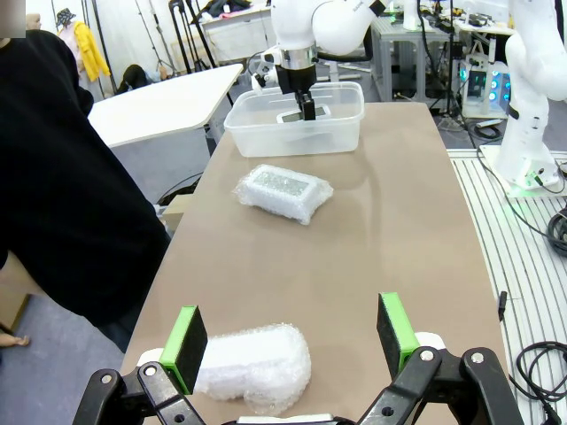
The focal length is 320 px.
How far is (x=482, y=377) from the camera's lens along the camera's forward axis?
0.076 m

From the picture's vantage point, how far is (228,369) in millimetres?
349

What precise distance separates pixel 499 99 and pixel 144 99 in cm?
268.0

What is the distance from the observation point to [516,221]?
664 mm

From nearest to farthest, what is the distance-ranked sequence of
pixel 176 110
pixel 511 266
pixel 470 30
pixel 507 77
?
pixel 511 266, pixel 176 110, pixel 470 30, pixel 507 77

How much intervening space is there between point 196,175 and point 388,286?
218.2 cm

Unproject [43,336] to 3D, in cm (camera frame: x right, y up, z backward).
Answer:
(-157.5, -77.0, -157.1)

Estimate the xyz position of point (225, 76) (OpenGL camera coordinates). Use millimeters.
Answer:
(-261, 612, -1288)

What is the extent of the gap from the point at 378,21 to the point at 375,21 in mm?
37

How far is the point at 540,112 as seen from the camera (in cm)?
57.9

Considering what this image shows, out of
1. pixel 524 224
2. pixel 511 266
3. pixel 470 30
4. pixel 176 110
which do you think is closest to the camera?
pixel 511 266

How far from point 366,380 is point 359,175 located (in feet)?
1.402

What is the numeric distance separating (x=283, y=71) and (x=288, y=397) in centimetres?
63.5

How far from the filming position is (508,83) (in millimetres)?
2074

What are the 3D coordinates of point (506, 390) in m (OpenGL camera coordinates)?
(0.065, -0.051, -0.069)

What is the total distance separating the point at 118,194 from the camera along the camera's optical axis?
586 millimetres

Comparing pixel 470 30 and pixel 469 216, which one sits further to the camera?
pixel 470 30

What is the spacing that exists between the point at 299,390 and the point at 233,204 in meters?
0.424

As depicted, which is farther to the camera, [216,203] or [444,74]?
[444,74]

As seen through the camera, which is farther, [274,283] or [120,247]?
[120,247]

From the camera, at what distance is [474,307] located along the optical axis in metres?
0.423

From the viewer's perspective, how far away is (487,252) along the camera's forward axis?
2.048 feet

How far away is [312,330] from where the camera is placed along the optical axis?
1.488 ft
